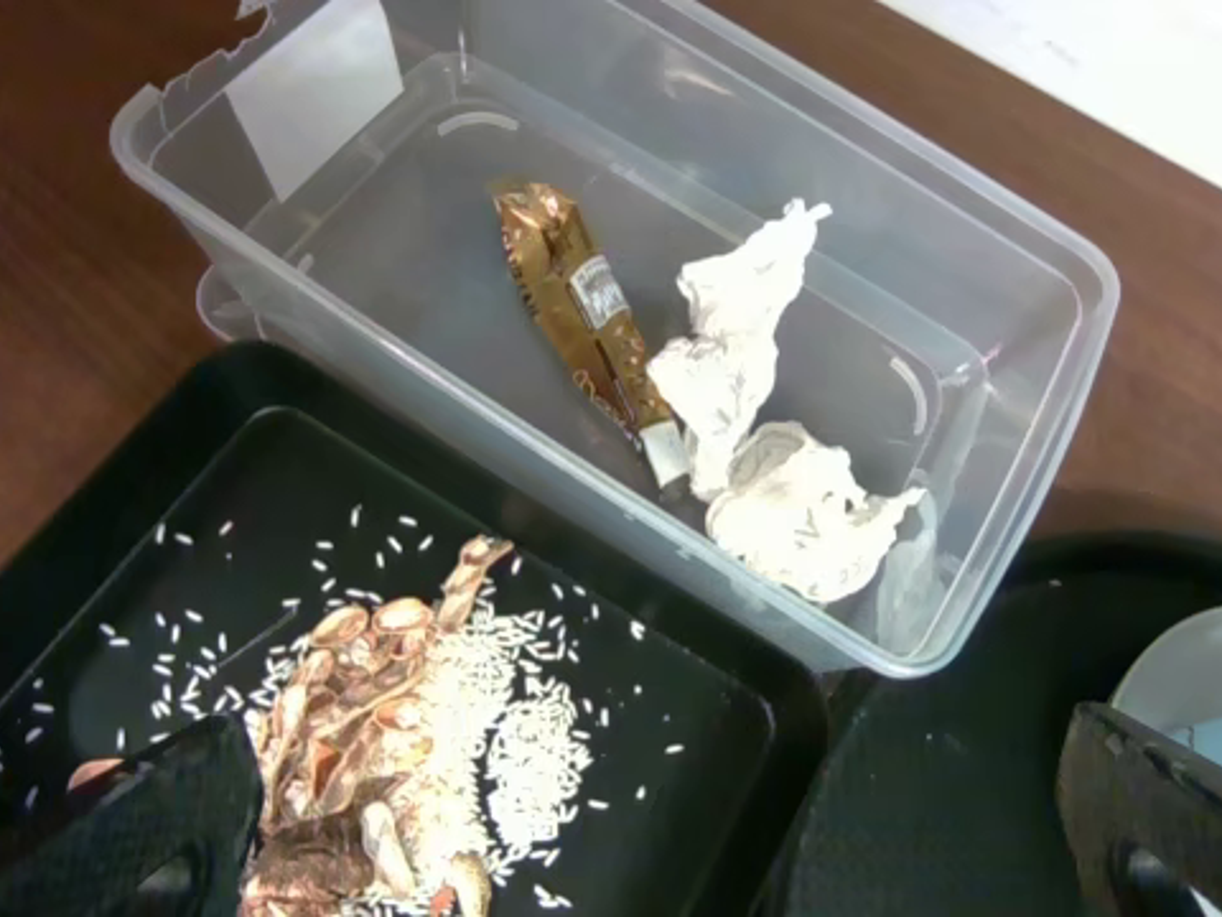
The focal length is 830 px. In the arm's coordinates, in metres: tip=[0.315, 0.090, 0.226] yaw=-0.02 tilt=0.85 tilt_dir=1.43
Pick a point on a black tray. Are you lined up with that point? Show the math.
Black tray: pixel (266, 449)
Spot straight below the gripper: (572, 783)
Error right in the picture ≈ -0.131 m
Error up in the picture ≈ 0.124 m
Picture right, in the arm's axes = (cos(yaw), sin(yaw)) = (cos(-0.02), sin(-0.02)) = (1.000, -0.020)
Picture up, in the arm's axes = (-sin(yaw), cos(yaw)) = (0.020, 1.000)
Move = error right × picture right + error up × picture up = -0.131 × (1.000, -0.020) + 0.124 × (0.020, 1.000) = (-0.129, 0.127) m
Goal = tip + move = (0.315, 0.090) + (-0.129, 0.127) = (0.186, 0.217) m
Distance to move = √((-0.129)² + 0.127²) = 0.181 m
Lined up (within 0.02 m)? 0.181 ≥ 0.02, so no
